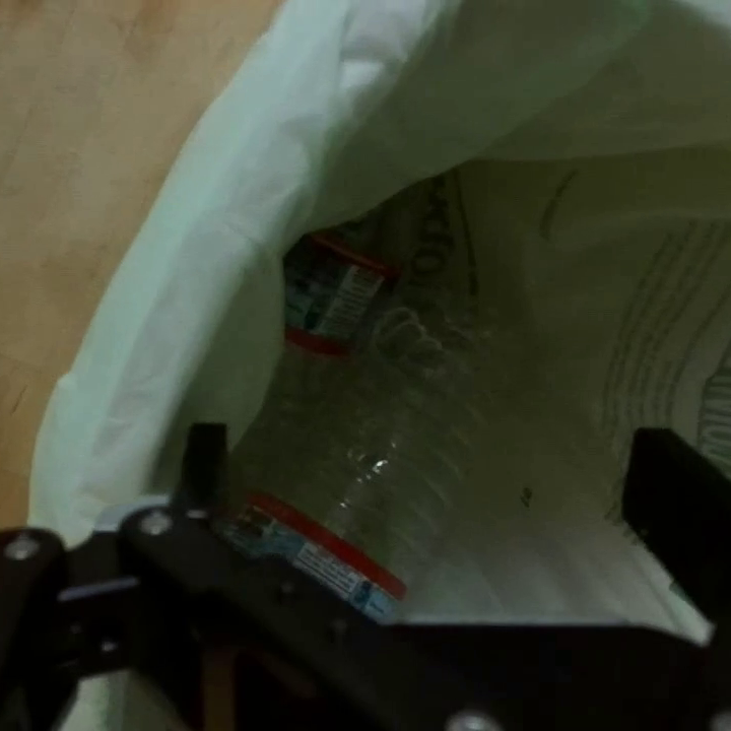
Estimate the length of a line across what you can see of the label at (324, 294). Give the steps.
True size ≈ 4.0 cm
Opposite edges: (296, 344), (350, 250)
Size in the image = √((350 − 296)² + (344 − 250)²) = 108 px
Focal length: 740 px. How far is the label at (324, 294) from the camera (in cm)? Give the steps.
Depth = focal length × true size ÷ size in the image = 740 × 4.0 ÷ 108 = 27.4 cm
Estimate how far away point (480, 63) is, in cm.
14.6
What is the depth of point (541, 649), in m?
0.091
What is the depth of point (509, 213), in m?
0.237
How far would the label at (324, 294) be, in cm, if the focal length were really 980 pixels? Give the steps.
Depth = focal length × true size ÷ size in the image = 980 × 4.0 ÷ 108 = 36.3 cm
